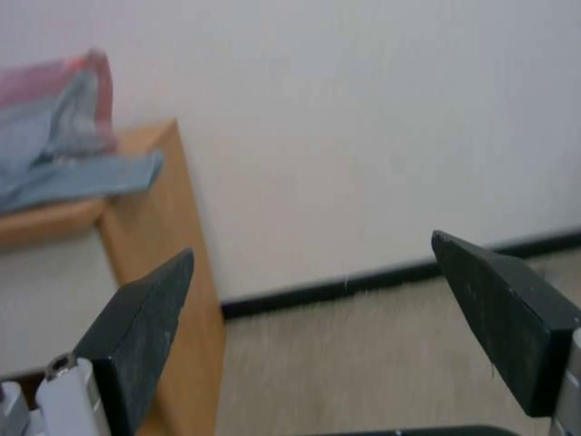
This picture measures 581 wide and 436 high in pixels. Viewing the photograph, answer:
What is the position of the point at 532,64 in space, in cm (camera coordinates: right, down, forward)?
(56.4, -27.3, 68.3)

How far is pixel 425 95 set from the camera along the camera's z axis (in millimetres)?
687

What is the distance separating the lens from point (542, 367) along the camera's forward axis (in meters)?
0.072

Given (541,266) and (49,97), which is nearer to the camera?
(49,97)

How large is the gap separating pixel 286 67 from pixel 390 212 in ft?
1.280

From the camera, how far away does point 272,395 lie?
0.686 meters

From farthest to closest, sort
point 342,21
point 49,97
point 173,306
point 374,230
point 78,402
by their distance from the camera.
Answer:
point 374,230
point 342,21
point 49,97
point 173,306
point 78,402

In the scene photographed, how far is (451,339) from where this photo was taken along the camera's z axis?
730 mm

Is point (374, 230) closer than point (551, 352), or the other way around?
point (551, 352)

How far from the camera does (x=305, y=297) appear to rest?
2.840 ft

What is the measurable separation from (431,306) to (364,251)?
0.718 feet

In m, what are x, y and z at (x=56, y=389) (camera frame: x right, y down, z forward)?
(-0.052, 0.028, 0.065)

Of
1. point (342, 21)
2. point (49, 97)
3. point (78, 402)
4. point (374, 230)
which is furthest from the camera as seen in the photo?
point (374, 230)

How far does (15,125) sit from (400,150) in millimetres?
714

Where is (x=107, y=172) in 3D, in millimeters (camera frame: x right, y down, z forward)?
(-227, -44, 362)

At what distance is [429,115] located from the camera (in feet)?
2.309

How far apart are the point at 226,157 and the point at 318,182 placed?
228mm

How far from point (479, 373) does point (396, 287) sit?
0.892 ft

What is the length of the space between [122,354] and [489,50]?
0.829m

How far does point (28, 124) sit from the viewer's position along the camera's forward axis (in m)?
0.363

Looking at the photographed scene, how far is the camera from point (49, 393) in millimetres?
65

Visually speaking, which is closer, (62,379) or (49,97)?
(62,379)

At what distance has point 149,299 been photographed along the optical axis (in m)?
0.090
